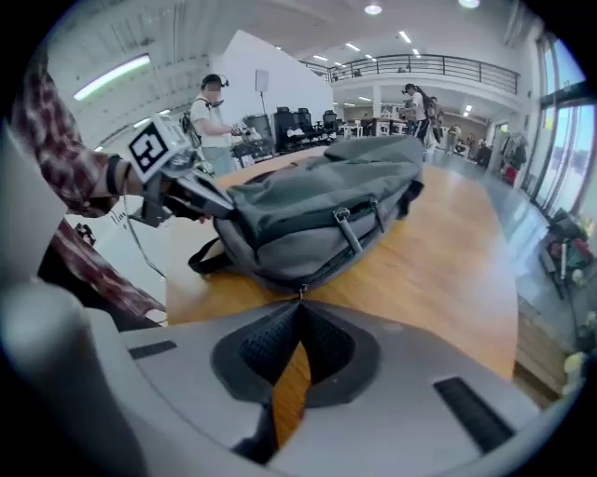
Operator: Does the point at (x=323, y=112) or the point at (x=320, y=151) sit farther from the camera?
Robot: point at (x=323, y=112)
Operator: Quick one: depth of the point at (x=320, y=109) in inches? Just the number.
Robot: 150.0
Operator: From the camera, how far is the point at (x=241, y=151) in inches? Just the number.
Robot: 54.8
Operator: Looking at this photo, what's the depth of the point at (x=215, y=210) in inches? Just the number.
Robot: 8.1
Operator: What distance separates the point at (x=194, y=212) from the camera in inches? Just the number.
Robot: 8.7
